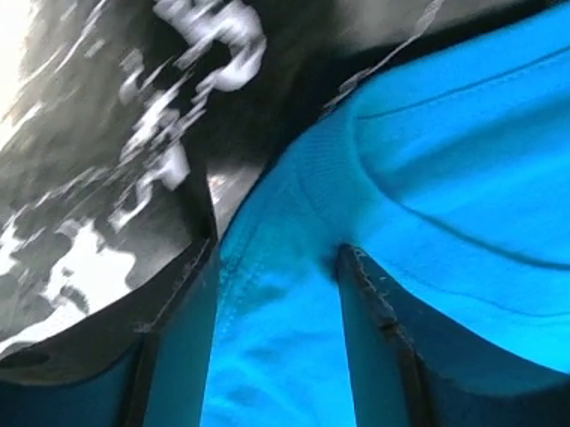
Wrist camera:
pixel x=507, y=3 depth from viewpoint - 12.3 cm.
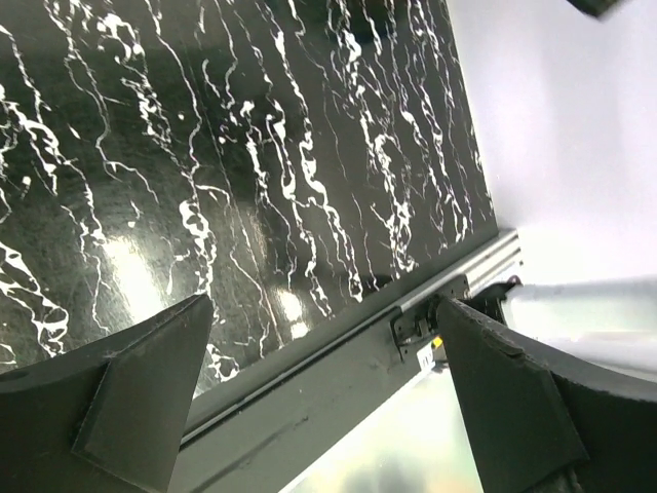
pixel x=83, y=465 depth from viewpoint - 7.3 cm.
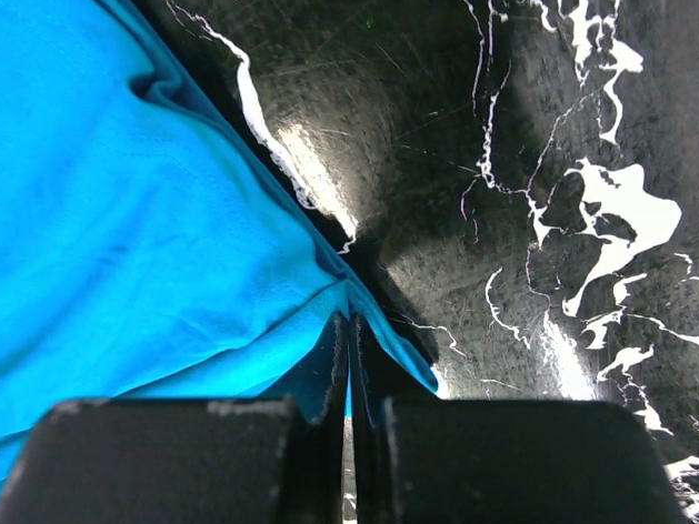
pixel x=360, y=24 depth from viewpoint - 11.3 cm.
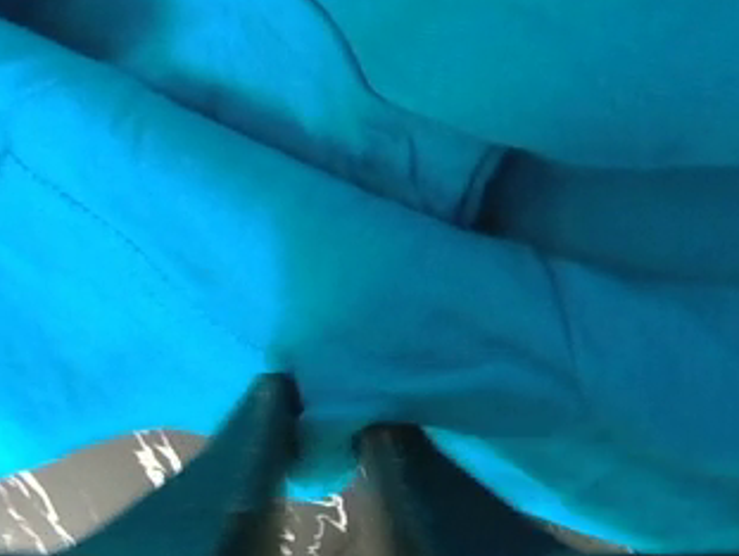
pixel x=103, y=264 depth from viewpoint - 16.1 cm.
